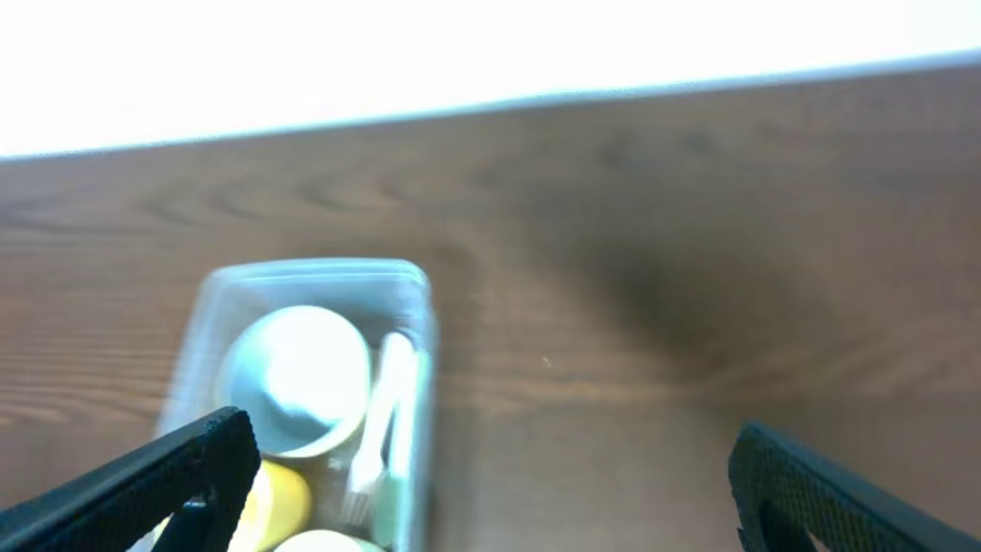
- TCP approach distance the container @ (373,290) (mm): 317
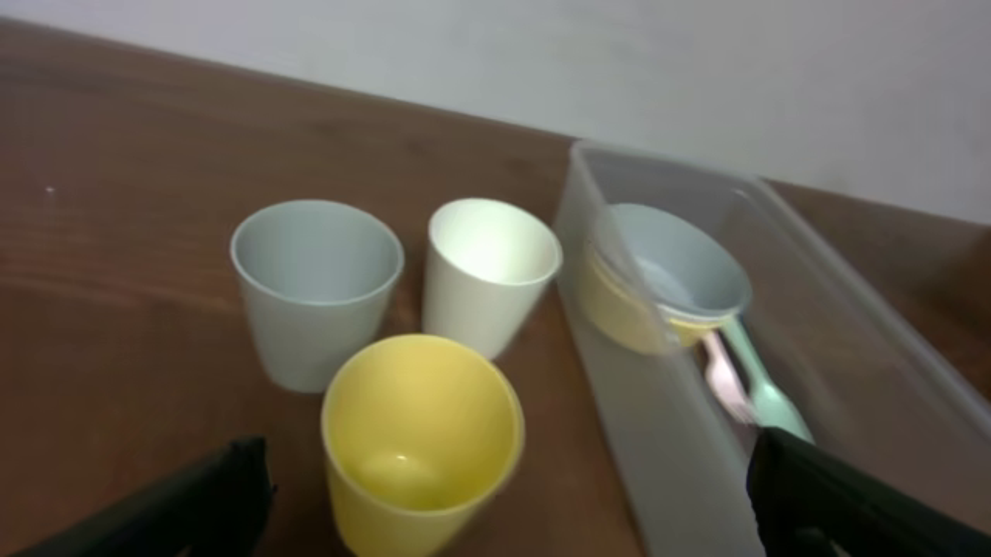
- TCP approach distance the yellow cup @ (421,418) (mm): 117
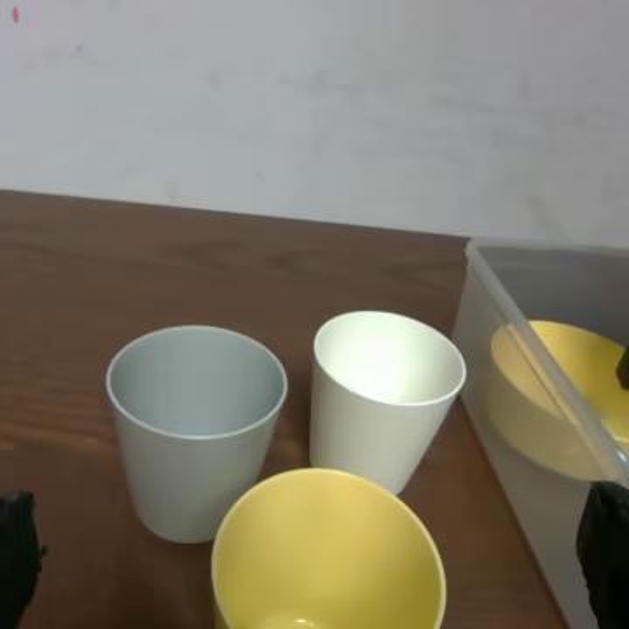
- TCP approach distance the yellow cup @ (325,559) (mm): 90
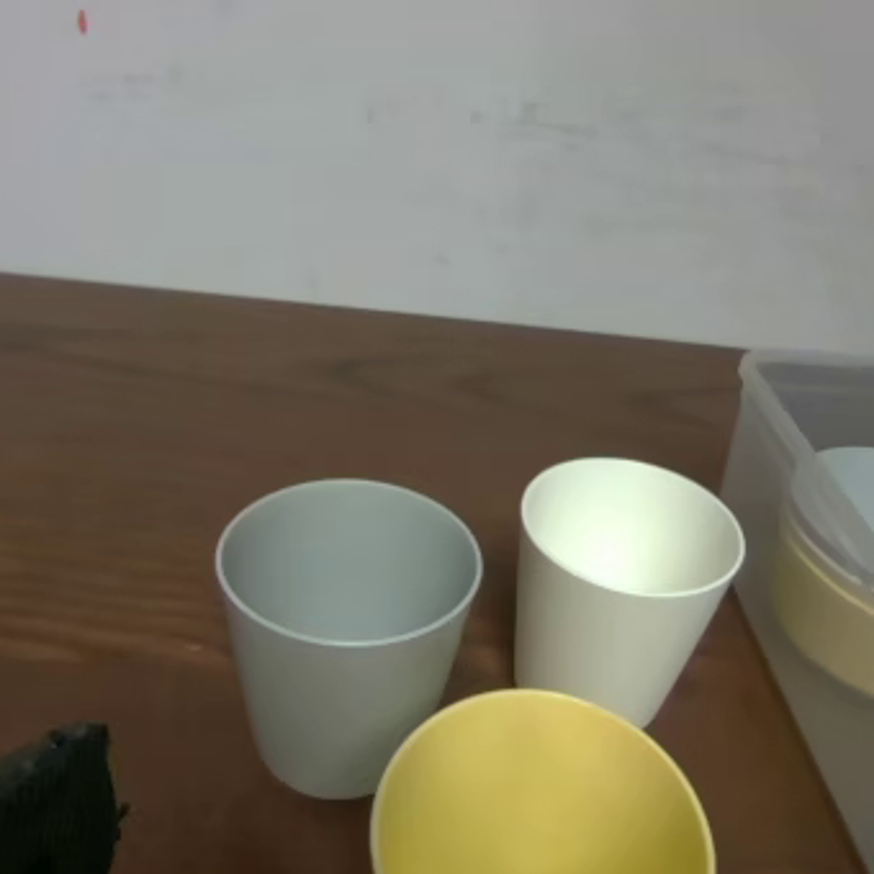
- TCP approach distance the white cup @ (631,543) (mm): 205
